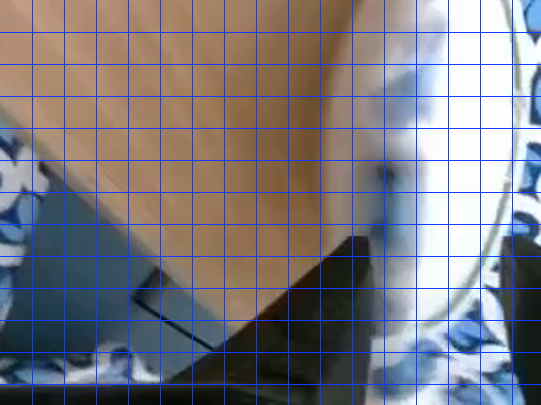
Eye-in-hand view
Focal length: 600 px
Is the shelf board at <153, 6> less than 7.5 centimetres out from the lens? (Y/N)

N

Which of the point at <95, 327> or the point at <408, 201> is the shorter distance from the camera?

It's the point at <408, 201>.

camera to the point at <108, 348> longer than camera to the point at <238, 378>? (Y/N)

Y

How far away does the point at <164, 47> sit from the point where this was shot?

12.9 centimetres or so.

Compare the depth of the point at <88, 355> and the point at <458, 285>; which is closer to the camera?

The nearer one is the point at <458, 285>.

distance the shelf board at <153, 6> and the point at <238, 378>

The distance is about 8.7 centimetres.

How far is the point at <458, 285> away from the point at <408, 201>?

It's about 3.2 centimetres.

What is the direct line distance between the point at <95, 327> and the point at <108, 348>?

That's roughly 1.1 centimetres.

